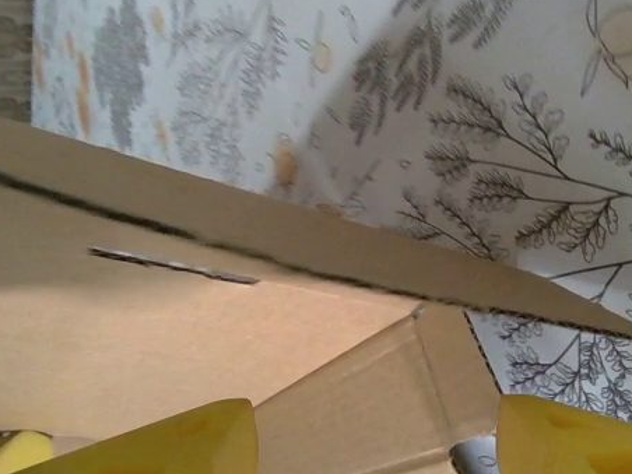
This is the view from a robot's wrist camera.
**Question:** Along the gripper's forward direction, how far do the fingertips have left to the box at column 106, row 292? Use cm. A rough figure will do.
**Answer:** 4

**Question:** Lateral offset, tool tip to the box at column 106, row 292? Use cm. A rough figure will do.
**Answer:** left: 6

